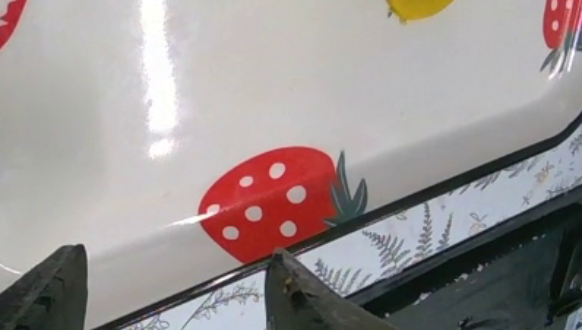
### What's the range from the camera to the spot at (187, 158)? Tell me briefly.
The spot at (187, 158) sits 0.211 m from the camera.

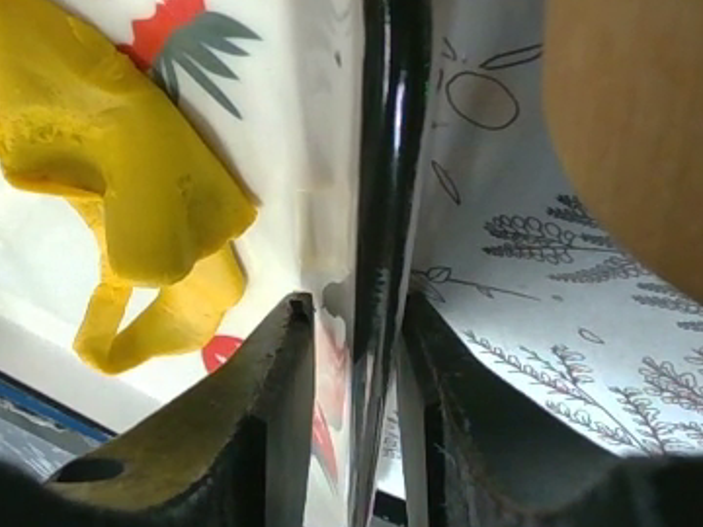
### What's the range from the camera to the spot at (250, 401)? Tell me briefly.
The spot at (250, 401) sits 0.094 m from the camera.

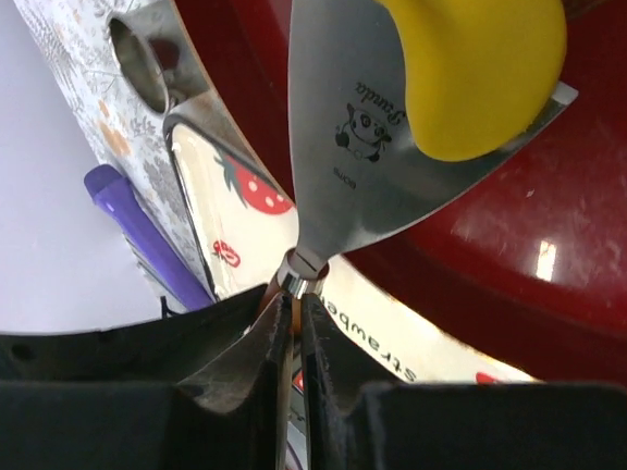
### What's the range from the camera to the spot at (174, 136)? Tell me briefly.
The spot at (174, 136) sits 0.332 m from the camera.

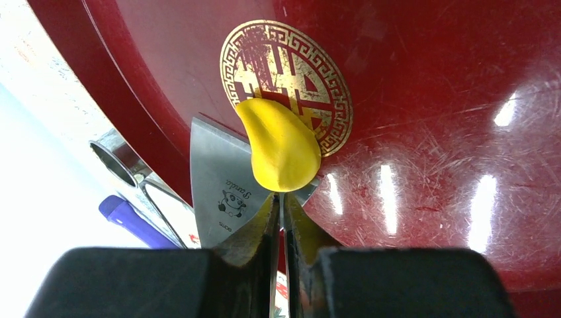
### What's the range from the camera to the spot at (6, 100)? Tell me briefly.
The spot at (6, 100) sits 0.540 m from the camera.

